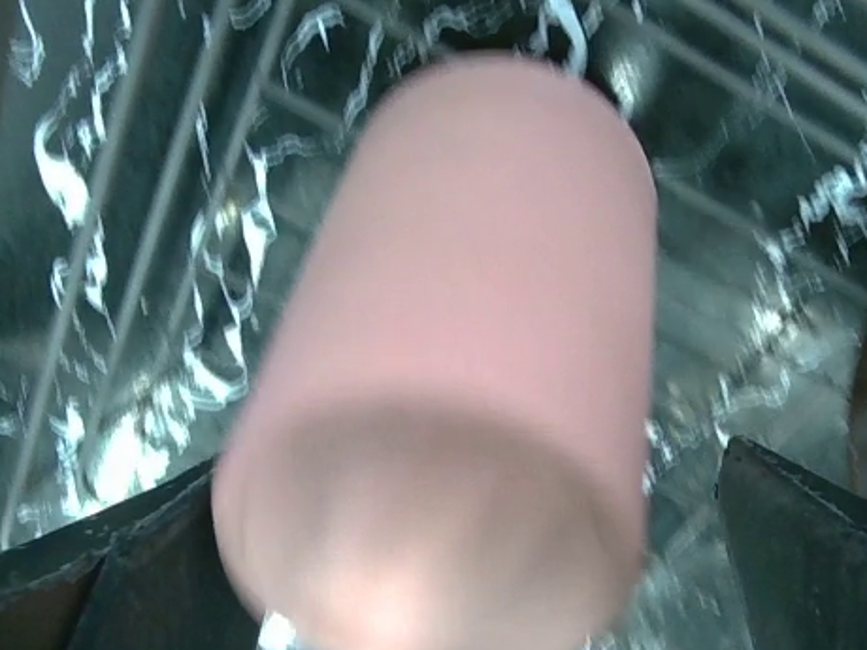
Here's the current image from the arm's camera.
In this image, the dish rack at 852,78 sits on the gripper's right.
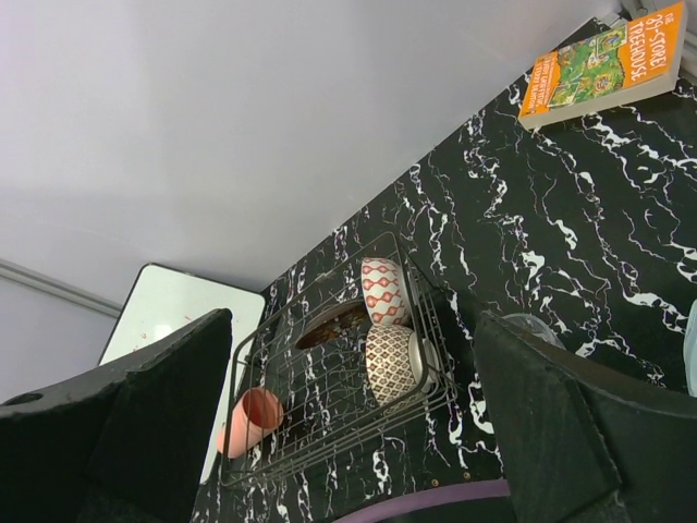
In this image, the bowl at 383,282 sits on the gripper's right.
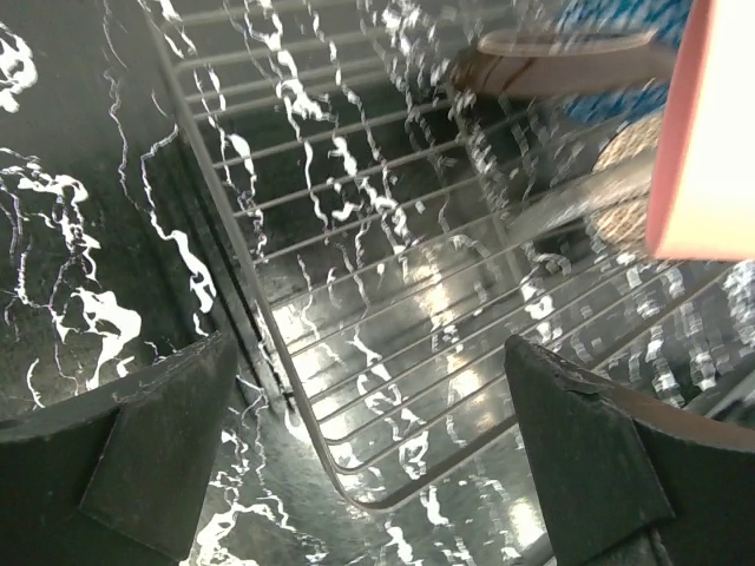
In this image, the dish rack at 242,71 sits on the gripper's left.
